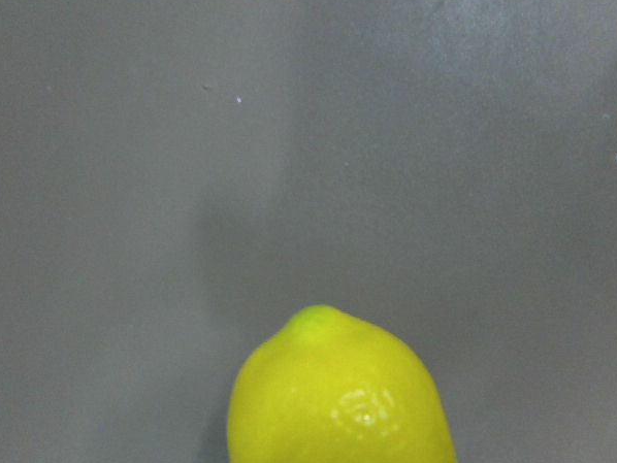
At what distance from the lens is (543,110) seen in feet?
0.672

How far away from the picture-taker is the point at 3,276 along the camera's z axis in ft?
0.732

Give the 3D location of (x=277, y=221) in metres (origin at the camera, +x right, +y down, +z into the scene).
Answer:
(-0.014, -0.005, 0.214)

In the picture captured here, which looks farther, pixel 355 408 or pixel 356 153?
pixel 356 153

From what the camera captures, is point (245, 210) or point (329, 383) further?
point (245, 210)

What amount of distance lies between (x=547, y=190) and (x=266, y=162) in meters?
0.123

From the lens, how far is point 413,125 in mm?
208

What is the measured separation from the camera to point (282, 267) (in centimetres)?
21.5

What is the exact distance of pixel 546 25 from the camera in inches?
7.98

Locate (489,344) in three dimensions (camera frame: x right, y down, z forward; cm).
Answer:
(8.0, 5.0, 21.2)

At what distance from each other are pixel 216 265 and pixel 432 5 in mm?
148

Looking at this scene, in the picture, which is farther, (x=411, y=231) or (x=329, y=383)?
(x=411, y=231)

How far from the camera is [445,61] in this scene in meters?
0.206

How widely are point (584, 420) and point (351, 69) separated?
187mm

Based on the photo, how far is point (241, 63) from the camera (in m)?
0.211

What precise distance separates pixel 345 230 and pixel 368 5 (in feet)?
0.322

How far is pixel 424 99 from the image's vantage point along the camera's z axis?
8.17 inches

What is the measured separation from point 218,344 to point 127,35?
14.5cm

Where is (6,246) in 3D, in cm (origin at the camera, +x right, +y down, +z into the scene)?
(-14.1, 0.7, 22.2)

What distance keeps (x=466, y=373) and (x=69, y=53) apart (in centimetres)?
23.0

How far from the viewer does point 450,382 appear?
21.3cm
